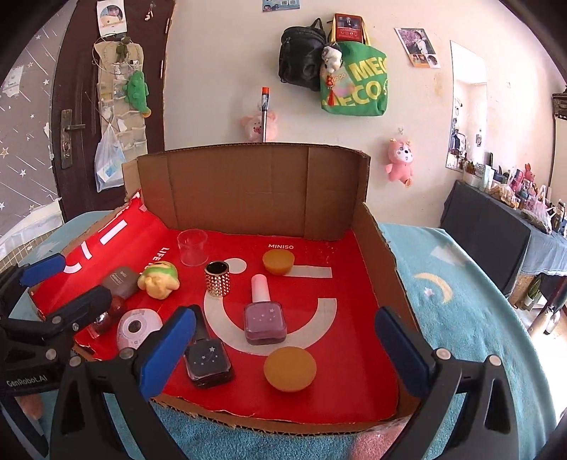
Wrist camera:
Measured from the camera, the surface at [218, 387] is 0.130 m away.
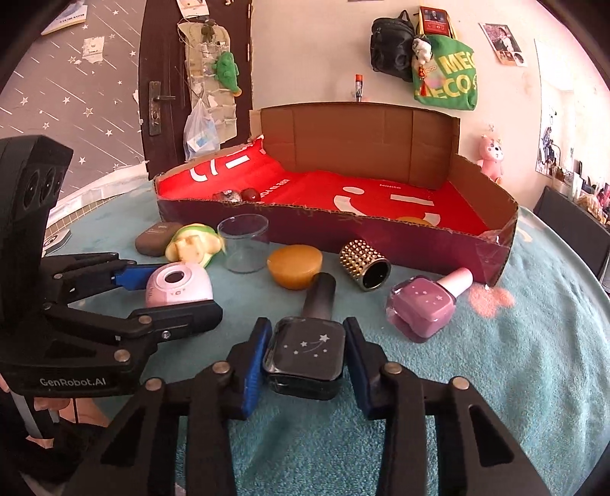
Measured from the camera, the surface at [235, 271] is 0.171 m away.
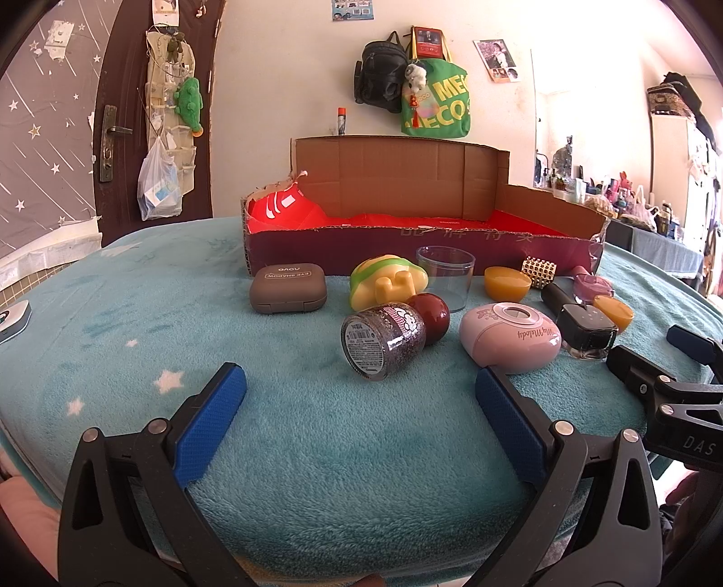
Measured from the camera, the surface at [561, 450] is 0.050 m away.
